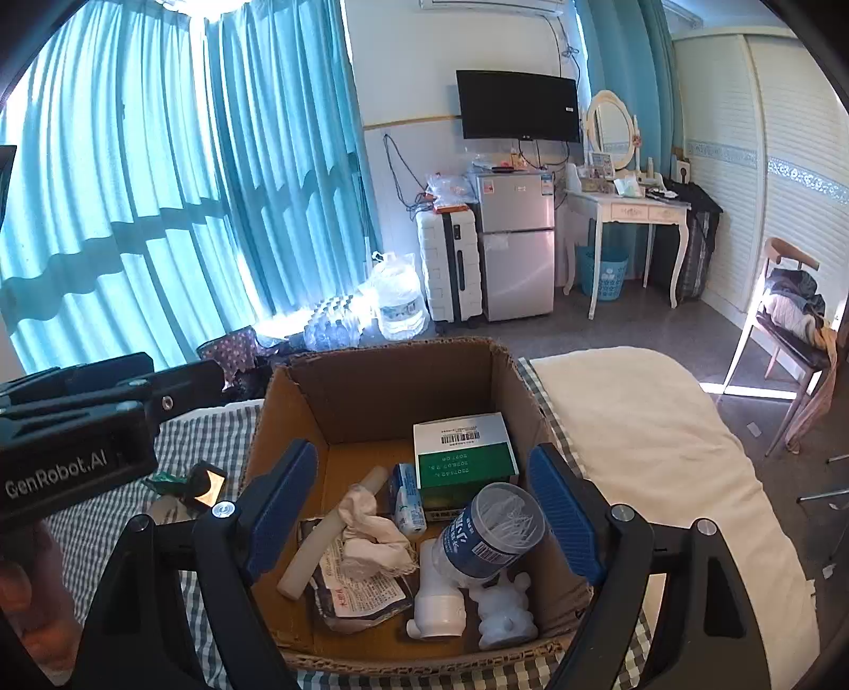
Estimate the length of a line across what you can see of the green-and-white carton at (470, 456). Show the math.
Real span ≈ 9.0 cm
Opposite edges: (415, 473), (511, 445)
Span in pixels = √((511 - 415)² + (473 - 445)²) = 100 px
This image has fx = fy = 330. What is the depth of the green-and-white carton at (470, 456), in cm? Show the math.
Distance from the camera = focal length × real span / span in pixels = 330 × 9.0 / 100 = 29.7 cm
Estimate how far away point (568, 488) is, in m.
0.088
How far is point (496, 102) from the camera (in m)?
1.347
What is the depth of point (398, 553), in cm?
23.0
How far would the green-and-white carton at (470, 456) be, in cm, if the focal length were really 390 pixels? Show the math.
Distance from the camera = focal length × real span / span in pixels = 390 × 9.0 / 100 = 35.1 cm
